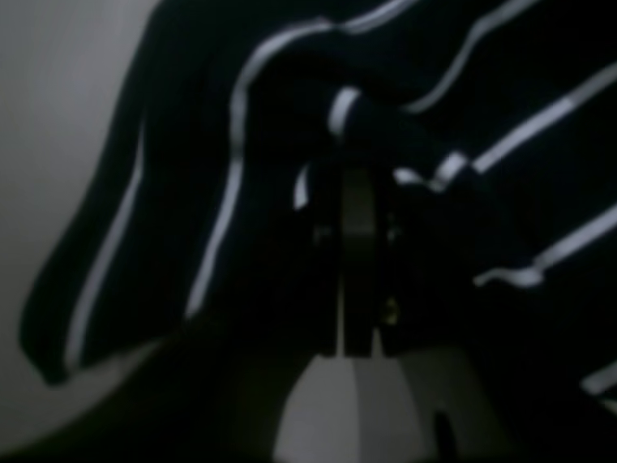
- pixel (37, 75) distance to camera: 15 cm
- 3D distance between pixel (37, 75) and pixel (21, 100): 1 cm
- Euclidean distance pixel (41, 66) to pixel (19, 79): 1 cm
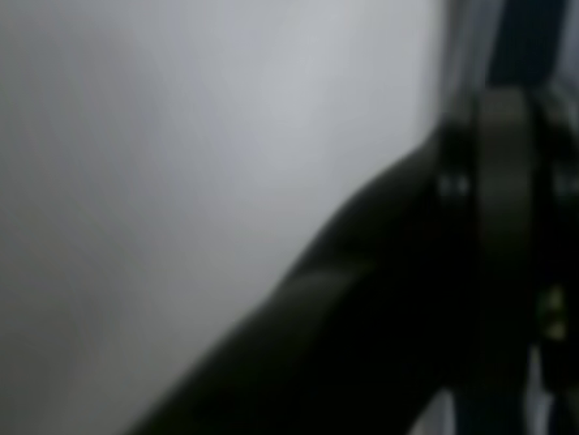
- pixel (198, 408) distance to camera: 7 cm
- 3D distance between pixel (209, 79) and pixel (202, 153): 2 cm
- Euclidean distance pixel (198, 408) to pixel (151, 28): 16 cm
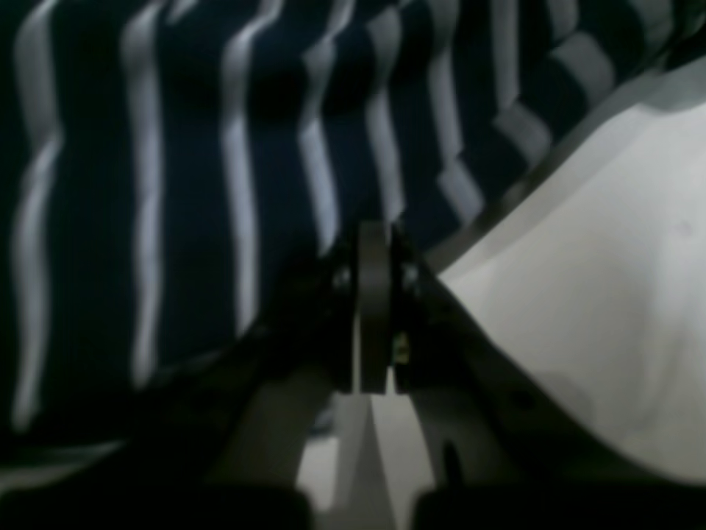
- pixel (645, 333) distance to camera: 19 cm
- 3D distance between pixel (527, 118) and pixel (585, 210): 6 cm
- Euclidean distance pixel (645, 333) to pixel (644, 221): 6 cm
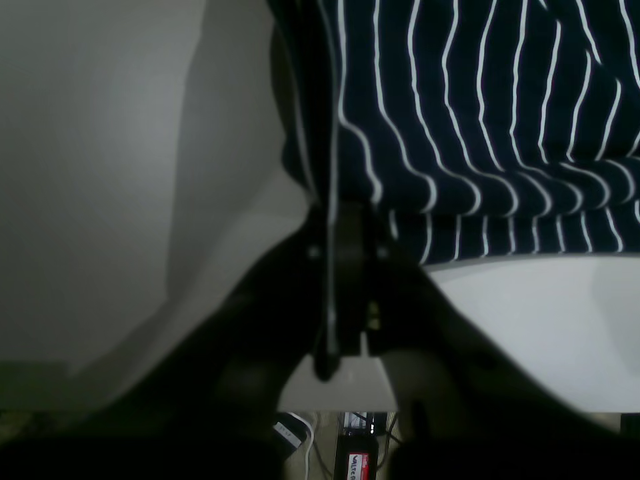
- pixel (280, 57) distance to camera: 21 cm
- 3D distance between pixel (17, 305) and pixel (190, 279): 8 cm
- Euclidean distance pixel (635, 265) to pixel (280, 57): 28 cm
